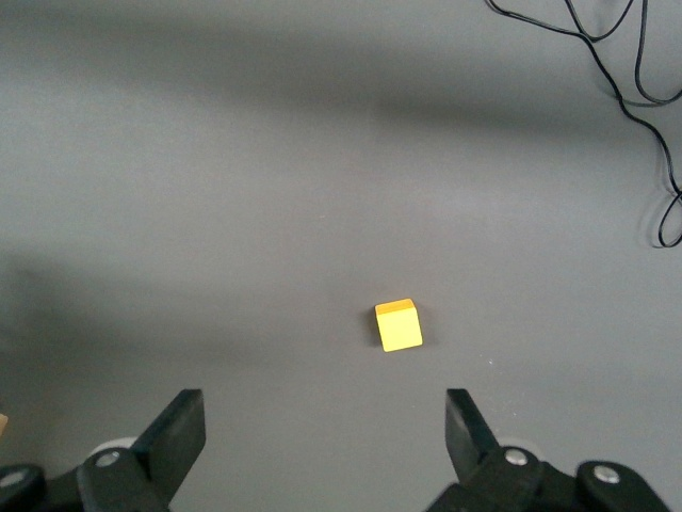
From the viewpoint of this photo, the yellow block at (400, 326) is 51.8 cm away.
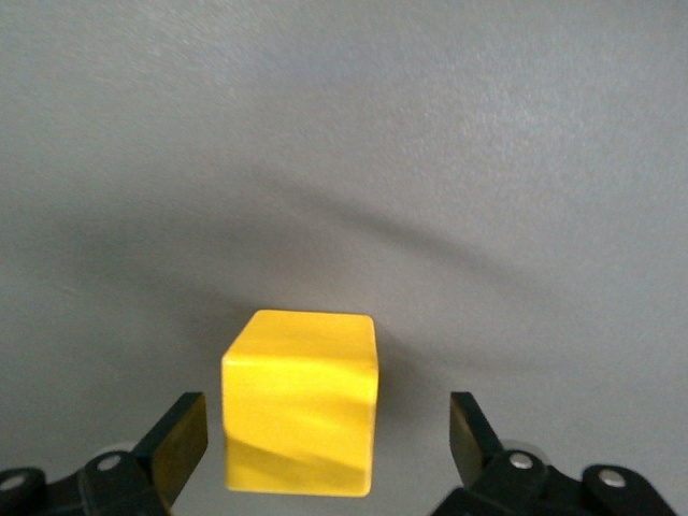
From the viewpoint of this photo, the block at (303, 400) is 12.4 cm away.
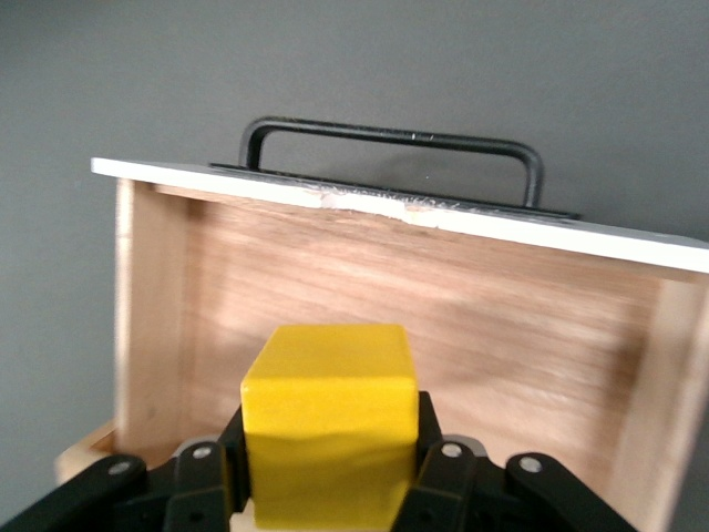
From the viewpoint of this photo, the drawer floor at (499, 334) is 27.0 cm away.
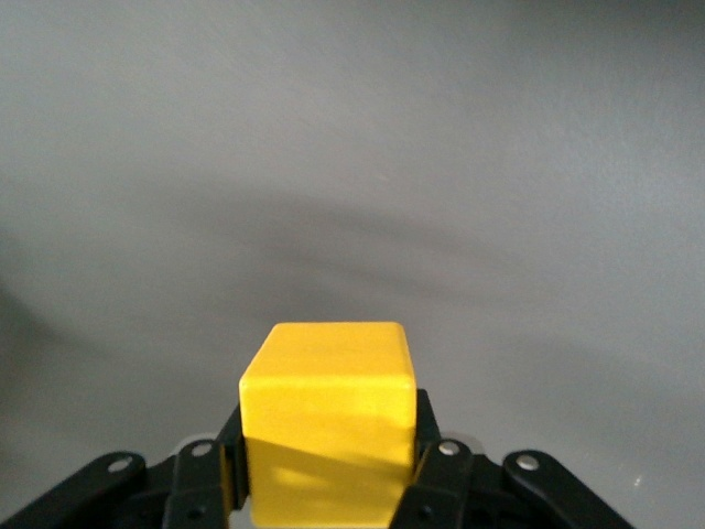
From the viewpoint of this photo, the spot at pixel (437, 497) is 8.8 cm away.
